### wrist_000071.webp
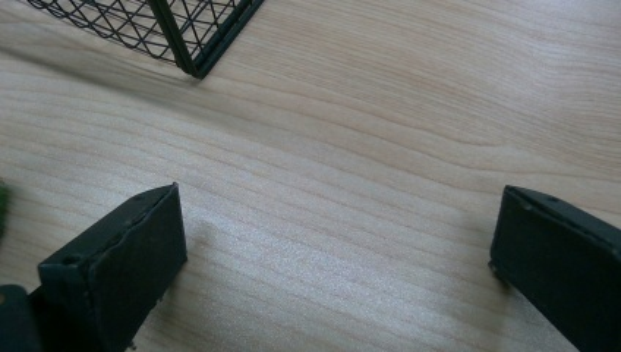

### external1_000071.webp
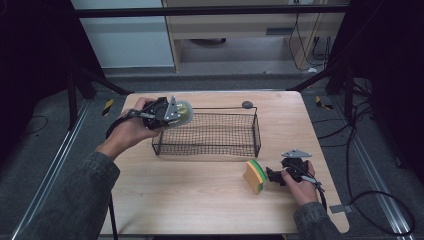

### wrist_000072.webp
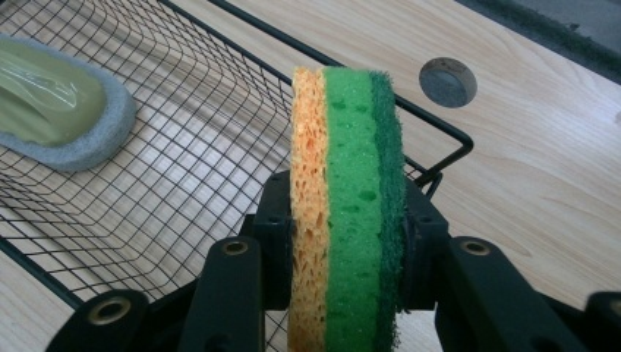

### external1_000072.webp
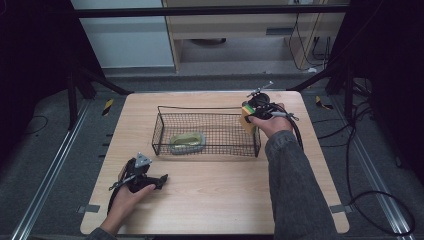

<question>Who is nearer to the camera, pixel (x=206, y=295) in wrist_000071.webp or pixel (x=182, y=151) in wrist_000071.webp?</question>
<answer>pixel (x=206, y=295) in wrist_000071.webp</answer>
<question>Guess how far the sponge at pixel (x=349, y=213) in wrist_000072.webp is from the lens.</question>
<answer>0.074 m</answer>
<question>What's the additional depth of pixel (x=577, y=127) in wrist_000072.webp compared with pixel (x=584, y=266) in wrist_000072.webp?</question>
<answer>0.034 m</answer>
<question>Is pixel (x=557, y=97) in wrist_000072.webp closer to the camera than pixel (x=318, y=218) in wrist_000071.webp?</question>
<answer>no</answer>
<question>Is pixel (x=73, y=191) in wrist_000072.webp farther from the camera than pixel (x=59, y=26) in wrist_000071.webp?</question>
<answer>yes</answer>
